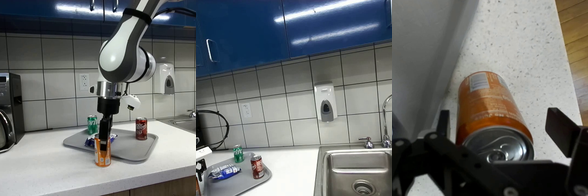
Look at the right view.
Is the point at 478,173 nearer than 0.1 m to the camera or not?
yes
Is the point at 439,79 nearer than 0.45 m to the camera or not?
yes
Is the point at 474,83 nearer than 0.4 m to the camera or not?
yes
